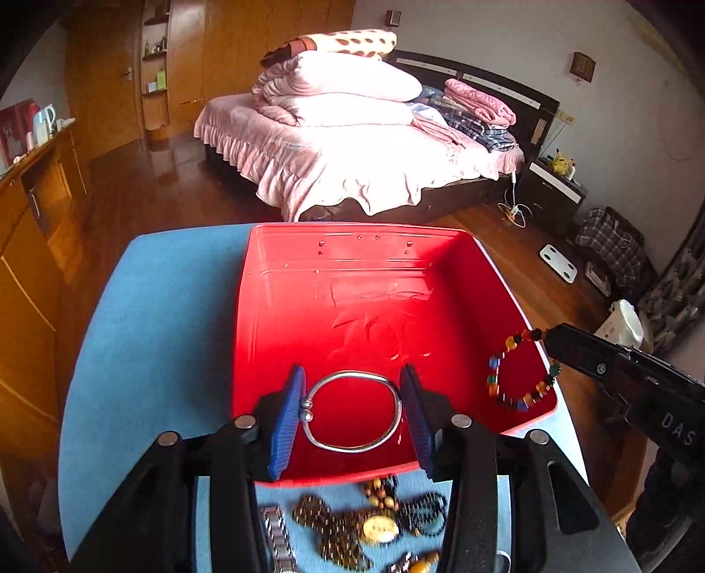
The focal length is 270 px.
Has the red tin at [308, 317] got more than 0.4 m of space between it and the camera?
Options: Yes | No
No
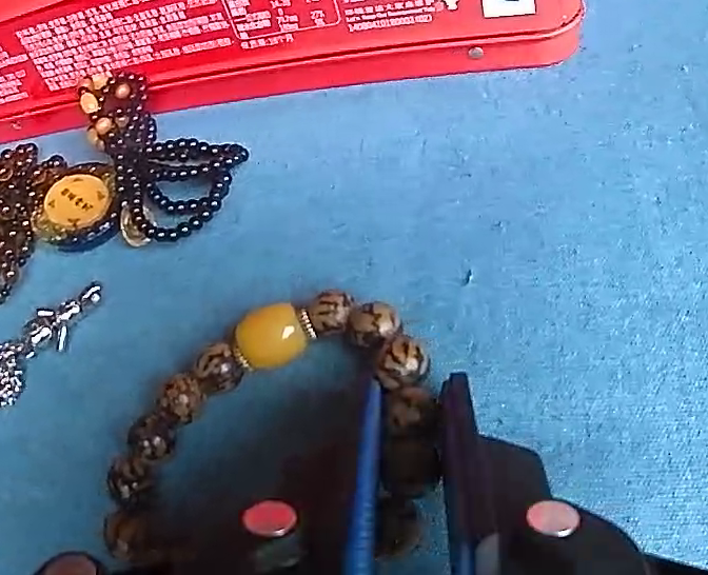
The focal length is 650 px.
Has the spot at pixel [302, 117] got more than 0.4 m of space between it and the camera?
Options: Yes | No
No
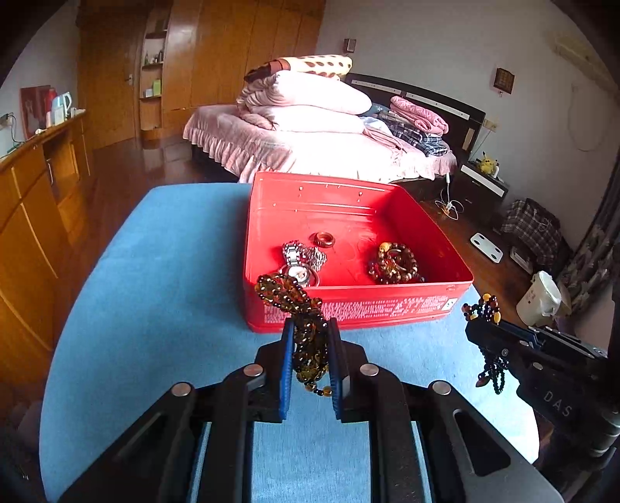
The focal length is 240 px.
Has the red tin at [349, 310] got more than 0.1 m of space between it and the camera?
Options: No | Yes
Yes
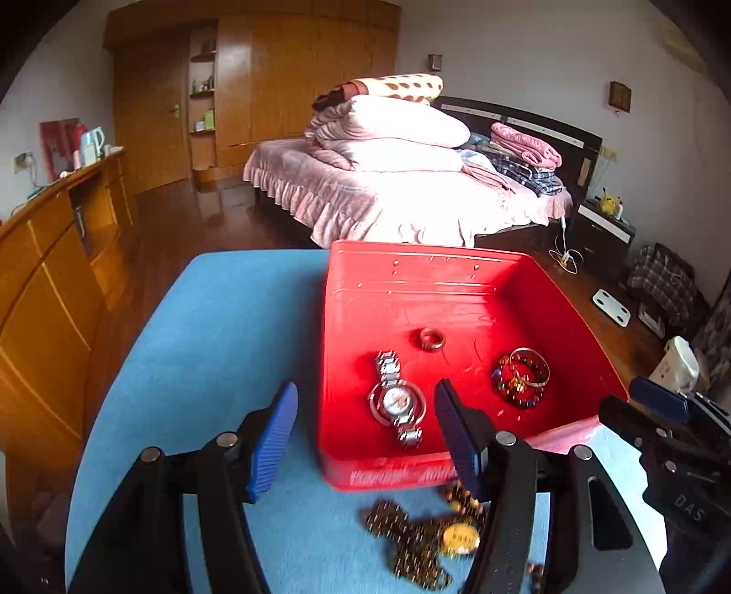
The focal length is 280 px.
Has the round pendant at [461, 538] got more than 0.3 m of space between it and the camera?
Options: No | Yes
No
